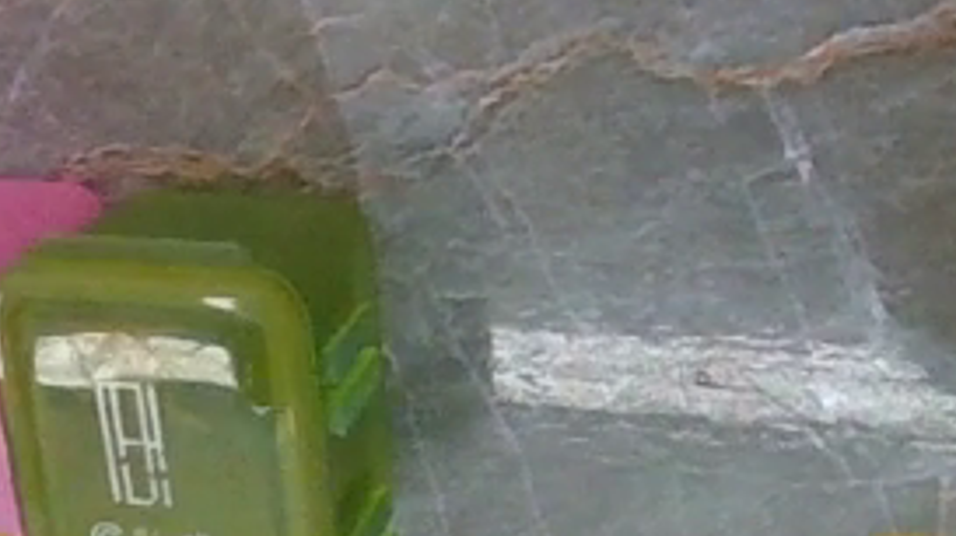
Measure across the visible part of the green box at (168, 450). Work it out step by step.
Physical size ≈ 3.3 cm
Endpoints: (11, 459), (389, 439)
Apparent size = √((389 − 11)² + (459 − 439)²) = 379 px
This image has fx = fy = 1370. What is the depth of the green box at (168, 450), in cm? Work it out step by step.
Distance = focal length × physical size / apparent size = 1370 × 3.3 / 379 = 11.9 cm
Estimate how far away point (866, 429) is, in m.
0.12
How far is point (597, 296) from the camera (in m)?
0.12
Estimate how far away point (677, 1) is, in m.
0.11
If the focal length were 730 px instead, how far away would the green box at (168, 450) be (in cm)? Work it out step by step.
Distance = focal length × physical size / apparent size = 730 × 3.3 / 379 = 6.4 cm
